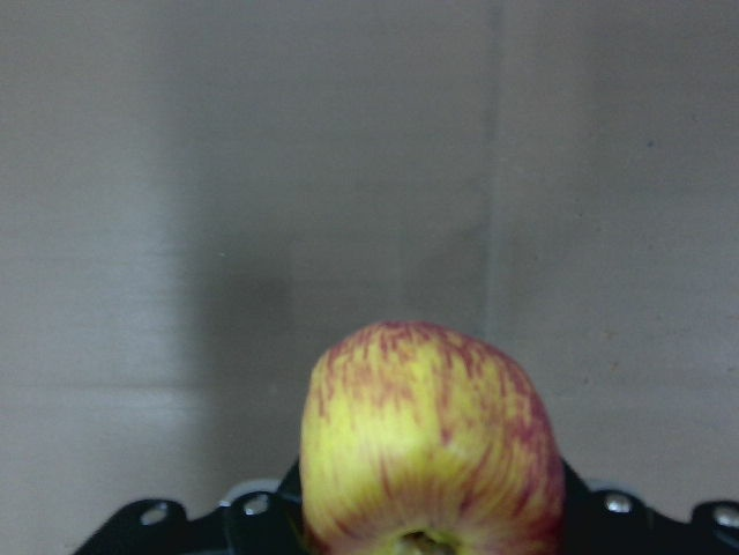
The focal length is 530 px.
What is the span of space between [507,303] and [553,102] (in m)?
0.07

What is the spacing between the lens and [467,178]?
0.633 feet

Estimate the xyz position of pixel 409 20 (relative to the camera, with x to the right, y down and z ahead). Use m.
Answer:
(0.012, -0.088, 0.184)

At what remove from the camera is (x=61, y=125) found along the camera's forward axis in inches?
7.37

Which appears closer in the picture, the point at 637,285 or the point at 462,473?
the point at 462,473

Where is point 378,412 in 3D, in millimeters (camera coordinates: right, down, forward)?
(1, 29, 114)

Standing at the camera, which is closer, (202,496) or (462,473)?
(462,473)

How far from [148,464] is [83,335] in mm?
56

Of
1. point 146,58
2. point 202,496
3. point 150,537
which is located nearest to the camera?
point 150,537

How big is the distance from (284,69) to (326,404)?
12.1 centimetres

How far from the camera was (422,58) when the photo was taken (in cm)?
18.6

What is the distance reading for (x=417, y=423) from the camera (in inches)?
4.38

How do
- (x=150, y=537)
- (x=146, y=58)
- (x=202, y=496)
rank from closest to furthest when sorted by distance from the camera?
(x=150, y=537), (x=146, y=58), (x=202, y=496)

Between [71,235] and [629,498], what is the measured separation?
7.61 inches

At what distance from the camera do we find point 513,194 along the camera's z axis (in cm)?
19.4

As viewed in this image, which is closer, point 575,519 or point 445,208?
point 575,519

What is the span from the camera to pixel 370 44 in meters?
0.18

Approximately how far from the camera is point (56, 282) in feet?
0.64

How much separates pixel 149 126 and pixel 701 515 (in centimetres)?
19.4

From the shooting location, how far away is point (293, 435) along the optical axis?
8.17 inches

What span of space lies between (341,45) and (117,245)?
0.11m

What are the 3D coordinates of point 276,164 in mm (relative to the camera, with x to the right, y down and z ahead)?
(-35, -40, 191)

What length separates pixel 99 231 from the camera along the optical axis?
0.635 feet
